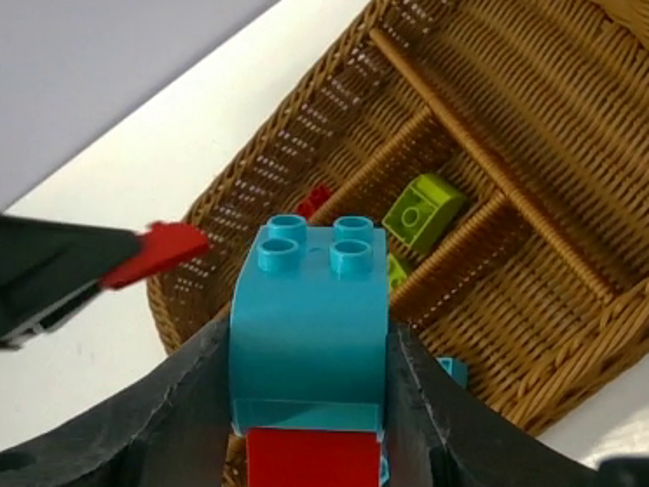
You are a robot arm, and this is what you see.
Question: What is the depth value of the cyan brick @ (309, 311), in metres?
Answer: 0.140

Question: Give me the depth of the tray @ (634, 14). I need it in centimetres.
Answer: 38.6

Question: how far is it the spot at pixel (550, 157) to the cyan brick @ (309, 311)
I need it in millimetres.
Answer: 321

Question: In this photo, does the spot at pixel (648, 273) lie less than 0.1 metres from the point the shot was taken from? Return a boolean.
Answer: false

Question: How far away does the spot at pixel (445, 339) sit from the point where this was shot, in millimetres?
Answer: 433

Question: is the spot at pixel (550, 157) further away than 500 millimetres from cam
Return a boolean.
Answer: false

